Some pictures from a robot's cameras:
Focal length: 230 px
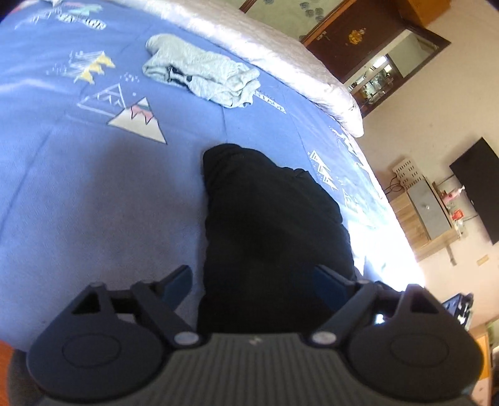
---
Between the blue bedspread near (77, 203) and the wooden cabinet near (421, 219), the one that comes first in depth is the blue bedspread.
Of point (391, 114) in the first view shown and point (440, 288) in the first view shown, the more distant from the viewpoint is point (391, 114) in the first view shown.
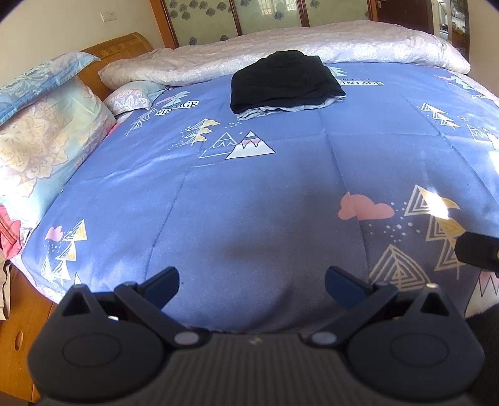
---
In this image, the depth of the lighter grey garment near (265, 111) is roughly 49.1 cm.
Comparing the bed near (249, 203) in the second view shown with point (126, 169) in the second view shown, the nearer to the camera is the bed near (249, 203) in the second view shown.
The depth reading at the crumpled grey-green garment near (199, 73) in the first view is 39.2 cm.
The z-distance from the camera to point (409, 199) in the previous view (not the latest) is 132.8 cm.
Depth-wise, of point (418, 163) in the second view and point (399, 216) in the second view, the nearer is point (399, 216) in the second view.
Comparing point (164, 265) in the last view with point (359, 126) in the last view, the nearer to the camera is point (164, 265) in the last view.
